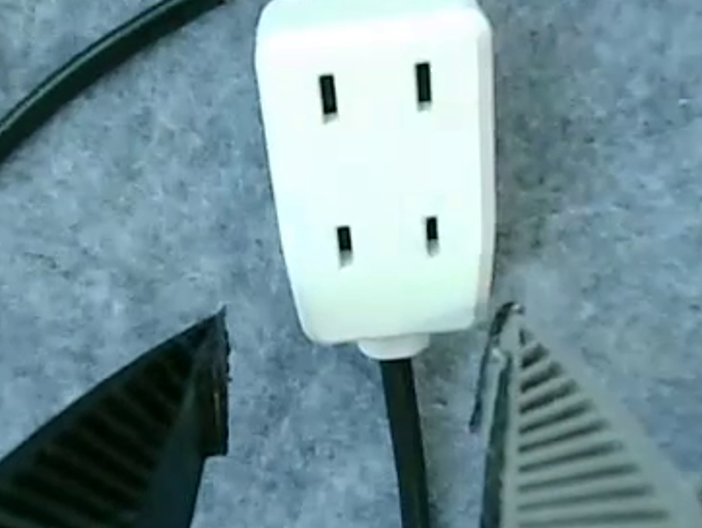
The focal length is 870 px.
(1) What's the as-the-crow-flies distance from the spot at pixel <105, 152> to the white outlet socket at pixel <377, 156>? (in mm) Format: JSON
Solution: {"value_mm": 46}
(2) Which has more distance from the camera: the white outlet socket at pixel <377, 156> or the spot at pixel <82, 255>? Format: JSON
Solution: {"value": "spot at pixel <82, 255>"}
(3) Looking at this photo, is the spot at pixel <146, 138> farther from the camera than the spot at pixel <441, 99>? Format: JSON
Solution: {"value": true}
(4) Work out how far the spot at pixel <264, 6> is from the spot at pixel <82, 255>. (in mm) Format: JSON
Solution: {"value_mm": 51}
